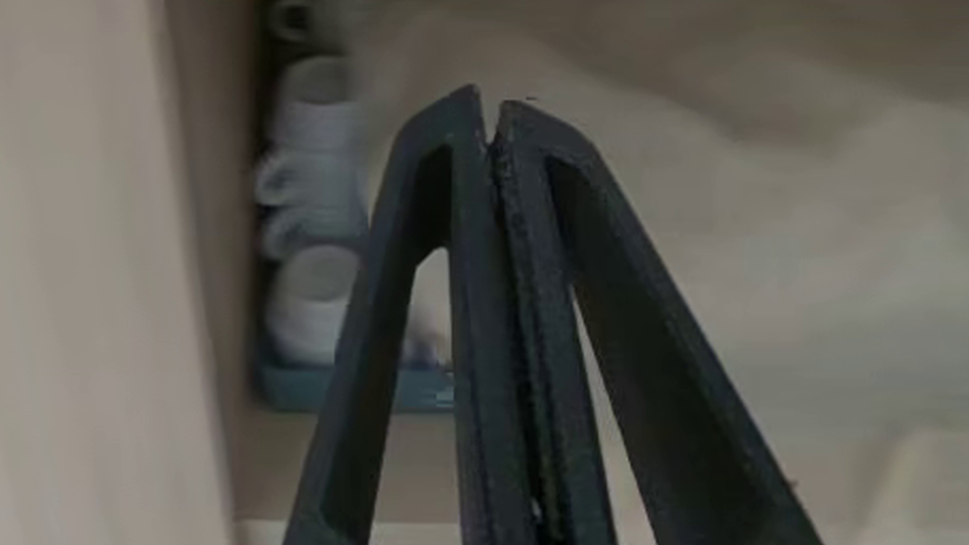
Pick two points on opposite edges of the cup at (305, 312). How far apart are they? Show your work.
Real size ≈ 7.3 cm
Edges: (292, 362), (324, 247)
Size in the image = √((324 − 292)² + (362 − 247)²) = 119 px
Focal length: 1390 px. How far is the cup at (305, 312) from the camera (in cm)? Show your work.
Distance from the camera = focal length × real size / size in the image = 1390 × 7.3 / 119 = 85.3 cm
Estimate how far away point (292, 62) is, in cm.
88.0
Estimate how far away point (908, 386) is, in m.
0.824
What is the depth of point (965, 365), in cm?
81.0
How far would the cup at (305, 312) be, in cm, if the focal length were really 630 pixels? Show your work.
Distance from the camera = focal length × real size / size in the image = 630 × 7.3 / 119 = 38.6 cm
